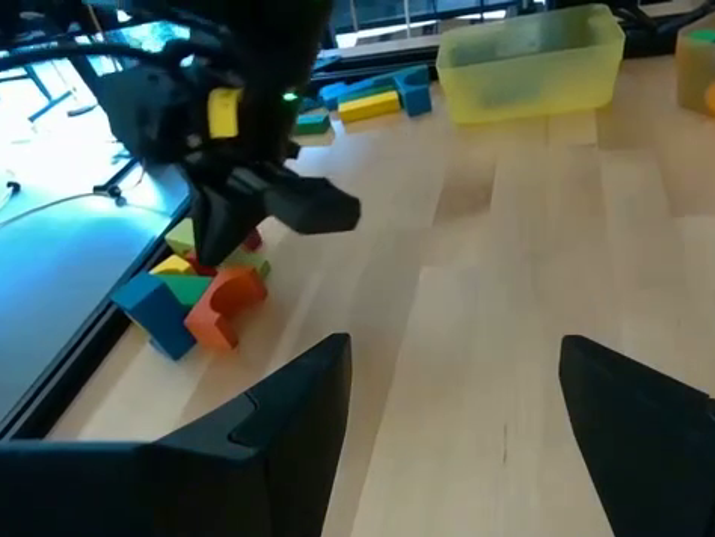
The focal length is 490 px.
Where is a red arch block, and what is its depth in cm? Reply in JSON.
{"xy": [236, 293], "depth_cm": 38.5}
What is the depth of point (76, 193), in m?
2.67
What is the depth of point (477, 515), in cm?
24.5
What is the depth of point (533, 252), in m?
0.37
